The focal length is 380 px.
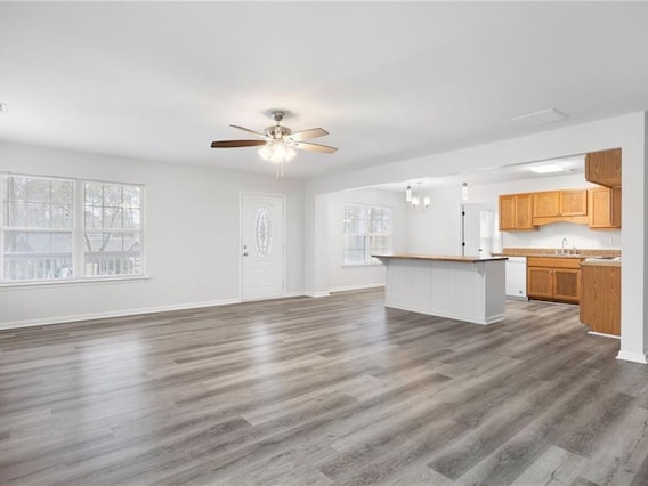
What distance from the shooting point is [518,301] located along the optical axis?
7.26 metres

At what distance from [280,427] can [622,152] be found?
4.17m

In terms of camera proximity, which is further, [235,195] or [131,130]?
[235,195]

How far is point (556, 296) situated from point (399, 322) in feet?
11.2

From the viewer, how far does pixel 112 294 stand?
580cm

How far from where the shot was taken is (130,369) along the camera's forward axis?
11.4 ft

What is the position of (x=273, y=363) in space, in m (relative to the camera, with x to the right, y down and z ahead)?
(-0.49, 1.15, 3.64)

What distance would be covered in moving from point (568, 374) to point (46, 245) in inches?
255

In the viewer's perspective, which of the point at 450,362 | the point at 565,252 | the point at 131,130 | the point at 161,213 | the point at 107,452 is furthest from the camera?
the point at 565,252

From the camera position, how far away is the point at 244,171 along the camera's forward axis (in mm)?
7060

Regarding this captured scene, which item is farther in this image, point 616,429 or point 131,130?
point 131,130

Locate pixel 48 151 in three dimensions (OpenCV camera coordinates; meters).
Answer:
(-3.85, -1.28, 5.28)

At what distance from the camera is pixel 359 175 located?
22.4 feet

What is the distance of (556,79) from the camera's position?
3.04 meters

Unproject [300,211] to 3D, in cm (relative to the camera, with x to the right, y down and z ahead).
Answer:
(-50, -66, 807)

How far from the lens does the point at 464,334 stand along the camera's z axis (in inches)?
186

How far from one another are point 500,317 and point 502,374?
7.92ft

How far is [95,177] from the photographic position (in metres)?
5.65

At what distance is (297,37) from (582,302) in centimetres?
479

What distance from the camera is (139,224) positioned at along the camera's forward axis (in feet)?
19.9

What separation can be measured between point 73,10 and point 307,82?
1585 millimetres

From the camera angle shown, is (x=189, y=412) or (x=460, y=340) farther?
(x=460, y=340)

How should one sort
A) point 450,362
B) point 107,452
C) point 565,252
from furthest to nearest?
point 565,252 → point 450,362 → point 107,452
